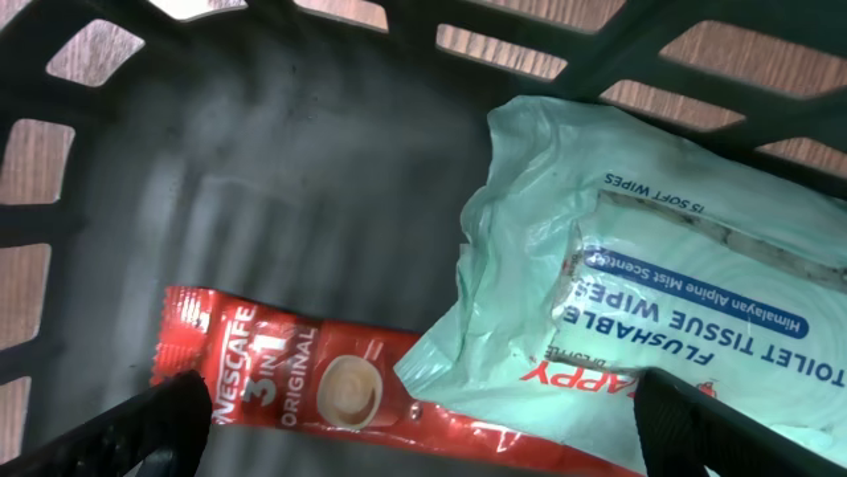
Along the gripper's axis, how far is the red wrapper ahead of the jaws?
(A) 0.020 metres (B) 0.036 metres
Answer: A
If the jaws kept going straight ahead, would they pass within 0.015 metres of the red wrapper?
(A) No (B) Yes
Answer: A
